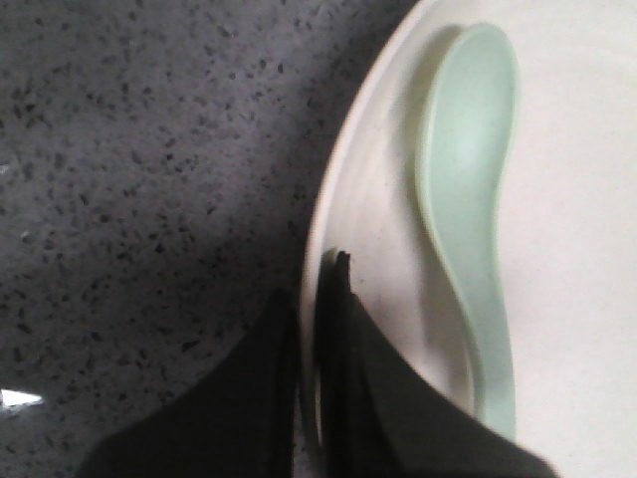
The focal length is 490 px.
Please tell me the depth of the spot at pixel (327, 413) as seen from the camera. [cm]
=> 10.6 cm
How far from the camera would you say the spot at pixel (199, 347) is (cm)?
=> 13.4 cm
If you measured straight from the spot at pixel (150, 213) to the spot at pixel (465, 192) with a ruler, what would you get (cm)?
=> 9.4 cm
